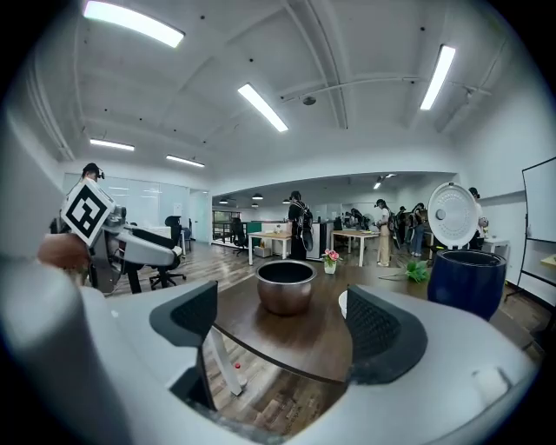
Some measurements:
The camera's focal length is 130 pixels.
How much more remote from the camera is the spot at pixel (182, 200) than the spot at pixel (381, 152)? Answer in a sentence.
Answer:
Depth difference is 6.3 feet.
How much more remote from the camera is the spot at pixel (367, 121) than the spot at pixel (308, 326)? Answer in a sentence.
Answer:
Depth difference is 6.4 feet.
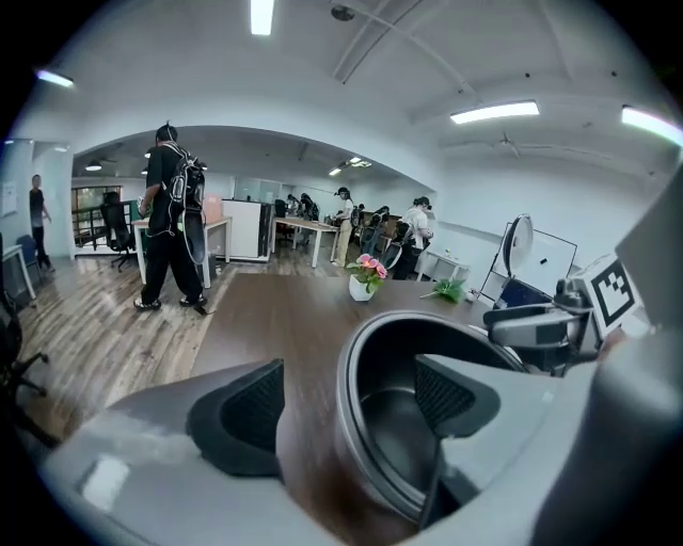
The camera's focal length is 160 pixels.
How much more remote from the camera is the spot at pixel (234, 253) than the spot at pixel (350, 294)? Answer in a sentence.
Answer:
Depth difference is 5.7 feet.
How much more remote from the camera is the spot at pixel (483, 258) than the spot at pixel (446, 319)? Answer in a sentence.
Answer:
Depth difference is 7.5 feet.
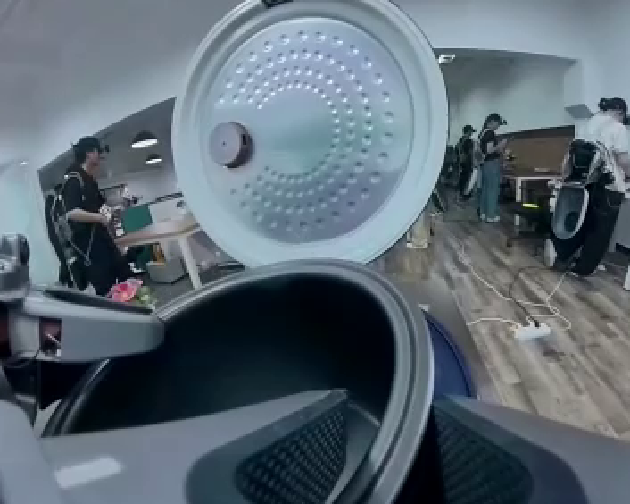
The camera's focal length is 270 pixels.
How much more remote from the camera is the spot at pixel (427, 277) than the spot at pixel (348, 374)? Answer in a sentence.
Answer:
Depth difference is 6.7 feet.
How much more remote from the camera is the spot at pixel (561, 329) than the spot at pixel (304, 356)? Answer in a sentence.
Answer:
Depth difference is 3.2 feet.
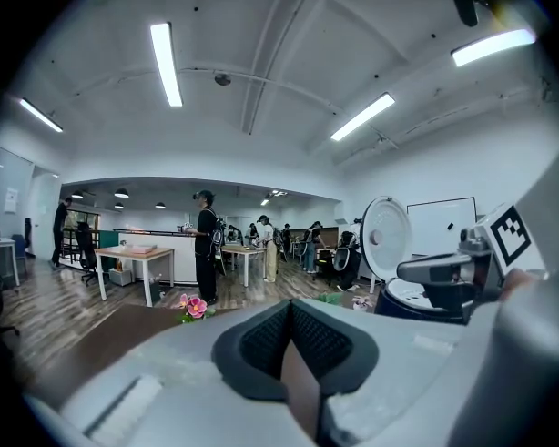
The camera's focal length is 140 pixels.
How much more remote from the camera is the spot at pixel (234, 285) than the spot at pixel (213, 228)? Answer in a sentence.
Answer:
Depth difference is 2.5 feet.
